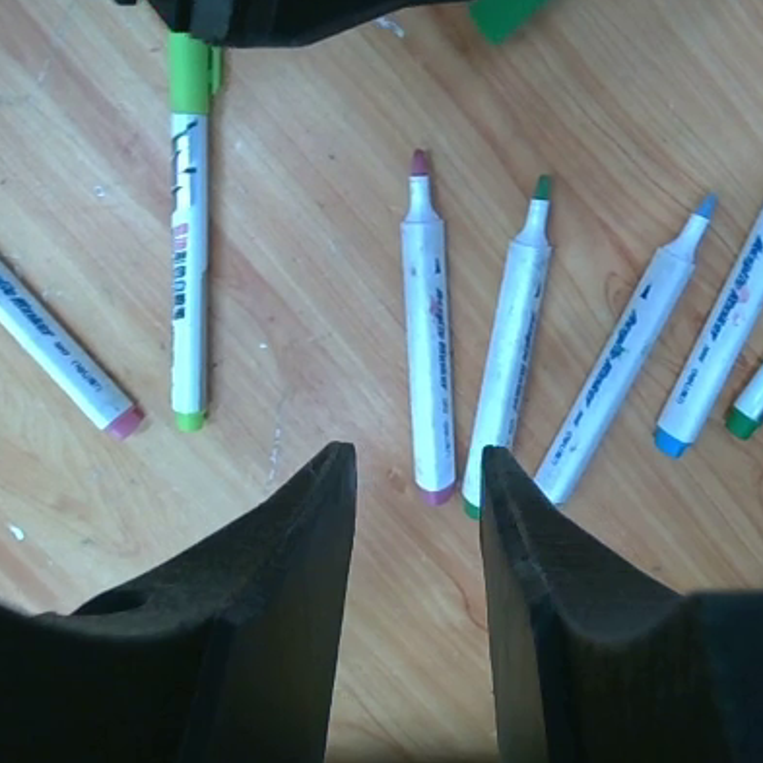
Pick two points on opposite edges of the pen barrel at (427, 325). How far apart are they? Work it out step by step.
Physical size ≈ 8.7 cm
Edge pixels: (421, 222), (437, 492)
Apparent size = sqrt((437 - 421)^2 + (492 - 222)^2) = 270 px
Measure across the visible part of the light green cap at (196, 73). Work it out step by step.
Physical size ≈ 1.4 cm
Edge pixels: (169, 73), (220, 73)
Apparent size = 220 - 169 = 51 px
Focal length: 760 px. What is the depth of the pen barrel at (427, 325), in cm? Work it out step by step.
Distance from the camera = focal length * physical size / apparent size = 760 * 8.7 / 270 = 24.5 cm
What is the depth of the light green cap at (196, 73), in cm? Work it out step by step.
Distance from the camera = focal length * physical size / apparent size = 760 * 1.4 / 51 = 20.9 cm
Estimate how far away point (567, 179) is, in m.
0.227
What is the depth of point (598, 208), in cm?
22.9
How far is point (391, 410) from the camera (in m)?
0.252
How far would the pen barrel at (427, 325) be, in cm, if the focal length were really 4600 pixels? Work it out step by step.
Distance from the camera = focal length * physical size / apparent size = 4600 * 8.7 / 270 = 148.2 cm
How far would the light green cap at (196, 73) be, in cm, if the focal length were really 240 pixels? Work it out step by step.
Distance from the camera = focal length * physical size / apparent size = 240 * 1.4 / 51 = 6.6 cm
